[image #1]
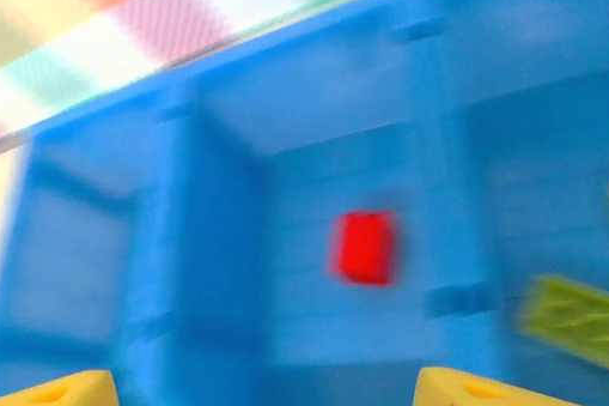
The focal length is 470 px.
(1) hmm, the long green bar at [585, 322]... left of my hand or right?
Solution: right
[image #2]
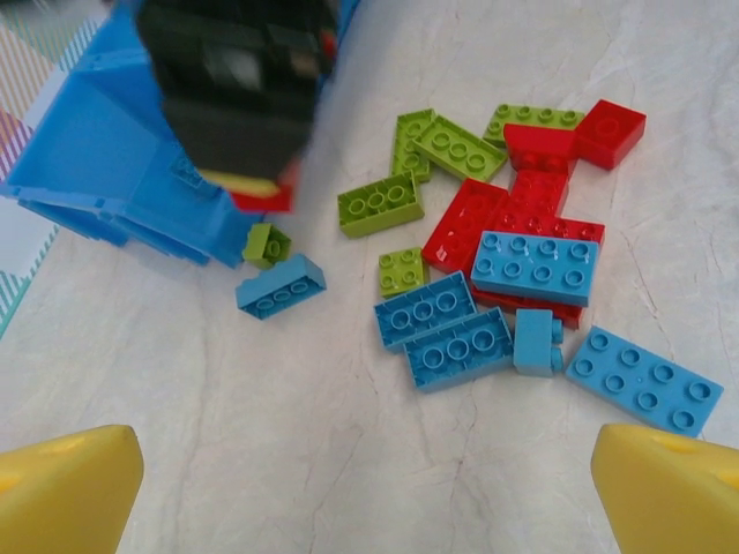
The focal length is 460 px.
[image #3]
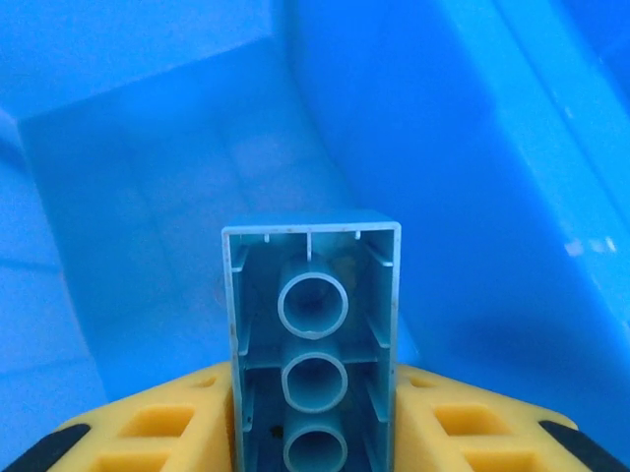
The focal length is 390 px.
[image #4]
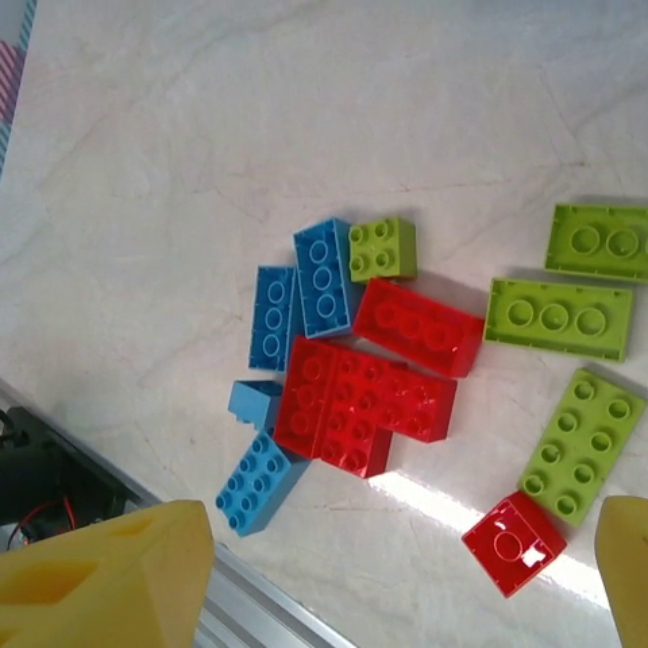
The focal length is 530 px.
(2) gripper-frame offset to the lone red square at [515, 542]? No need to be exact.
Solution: right 51 mm; down 114 mm; forward 98 mm
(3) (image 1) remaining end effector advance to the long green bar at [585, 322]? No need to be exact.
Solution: ~118 mm
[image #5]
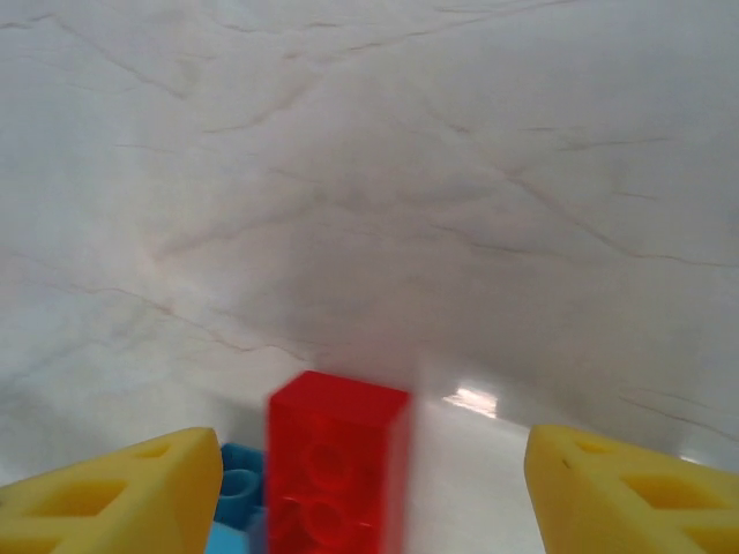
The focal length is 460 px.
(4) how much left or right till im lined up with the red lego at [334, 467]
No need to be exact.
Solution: left 9 mm
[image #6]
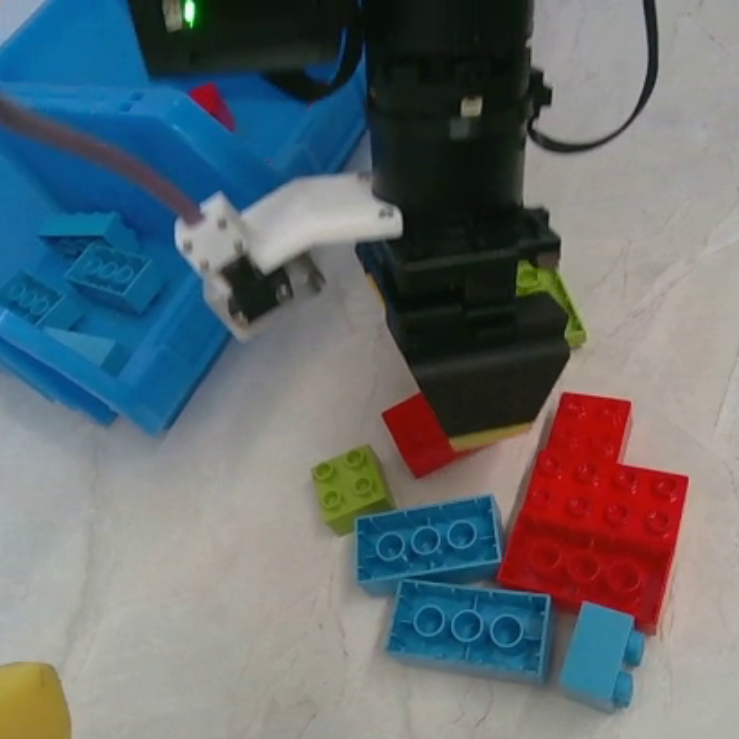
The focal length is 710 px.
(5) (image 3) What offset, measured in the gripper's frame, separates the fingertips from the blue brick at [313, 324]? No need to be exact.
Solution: right 0 mm; up 21 mm; back 4 mm
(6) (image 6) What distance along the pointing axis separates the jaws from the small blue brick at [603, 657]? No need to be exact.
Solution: ~123 mm
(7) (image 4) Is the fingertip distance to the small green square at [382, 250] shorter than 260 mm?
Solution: yep
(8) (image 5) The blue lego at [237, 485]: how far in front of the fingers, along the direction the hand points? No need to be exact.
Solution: ~22 mm
